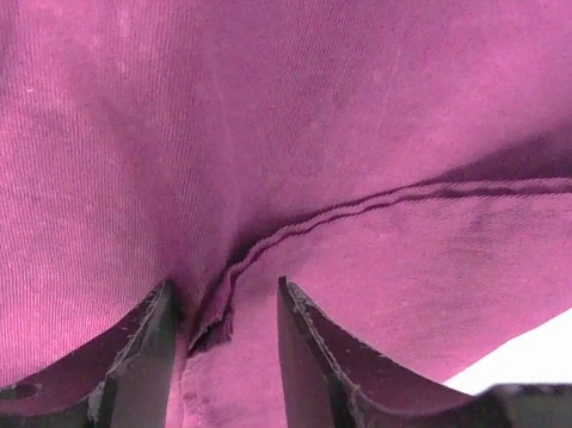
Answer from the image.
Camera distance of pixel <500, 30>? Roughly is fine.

I'd say 13 centimeters.

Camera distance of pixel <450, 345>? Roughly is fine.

I'd say 19 centimeters.

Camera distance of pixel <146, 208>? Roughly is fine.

I'd say 12 centimeters.

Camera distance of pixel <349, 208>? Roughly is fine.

I'd say 15 centimeters.

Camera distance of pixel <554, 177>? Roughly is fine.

I'd say 17 centimeters.

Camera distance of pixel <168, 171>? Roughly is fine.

I'd say 12 centimeters.

